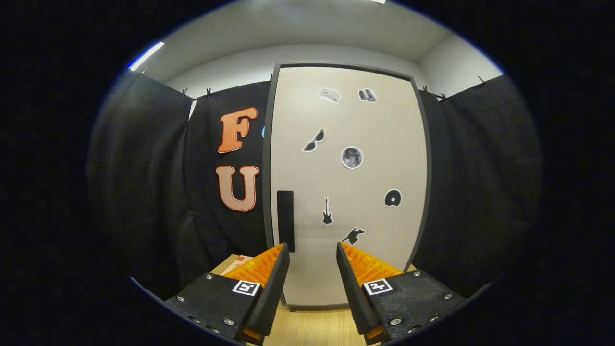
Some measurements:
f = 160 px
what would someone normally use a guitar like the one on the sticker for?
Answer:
it's normally used for playing music.
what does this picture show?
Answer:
it's a fisheye view of a gripper facing a pale, sticker-covered door between black curtains.
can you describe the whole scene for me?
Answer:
a gripper with two orange fingers is pointing at a pale door with a dark frame, and the door is dotted with black and white stickers. black curtains hang on both sides, with big orange and pinkish letters f and u on the left one. the floor looks like light wood and the walls above are pale.
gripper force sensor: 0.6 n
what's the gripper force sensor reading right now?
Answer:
it's reading 0.6 n.
Let me check the distance from the spot at (197, 224) to the closed cabinet door at (365, 216). Report lengths in centimetres.
Answer:
I'd say 90.0 centimetres.
Please compare the spot at (197, 224) and the spot at (382, 188) and say which is nearer to the camera.
Answer:
It's the spot at (382, 188).
